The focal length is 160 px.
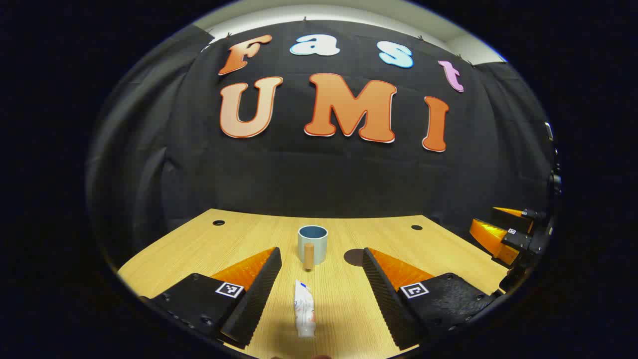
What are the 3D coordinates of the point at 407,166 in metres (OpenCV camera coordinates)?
(0.411, -0.086, 0.661)

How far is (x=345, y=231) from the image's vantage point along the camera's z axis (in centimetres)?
55.4

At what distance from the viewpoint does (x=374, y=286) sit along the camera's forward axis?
0.301 feet

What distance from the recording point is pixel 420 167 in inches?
25.67

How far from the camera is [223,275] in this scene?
79 mm

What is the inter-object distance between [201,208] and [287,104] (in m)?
0.744

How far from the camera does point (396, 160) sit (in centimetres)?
66.4

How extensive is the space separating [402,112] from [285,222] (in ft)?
2.468

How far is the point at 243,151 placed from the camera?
66.9 centimetres

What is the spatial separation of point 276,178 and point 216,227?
0.356 m

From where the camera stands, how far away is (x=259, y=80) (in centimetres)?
56.8

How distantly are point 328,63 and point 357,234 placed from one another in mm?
858

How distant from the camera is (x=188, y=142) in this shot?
63.3 centimetres

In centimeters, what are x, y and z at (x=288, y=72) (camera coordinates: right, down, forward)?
(-14.6, -59.2, 56.6)

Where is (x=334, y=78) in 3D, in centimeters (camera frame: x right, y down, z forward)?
(6.8, -53.6, 57.2)

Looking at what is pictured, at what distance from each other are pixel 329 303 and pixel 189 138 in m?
1.004

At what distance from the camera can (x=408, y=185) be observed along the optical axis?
26.42 inches

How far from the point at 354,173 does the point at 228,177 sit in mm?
594
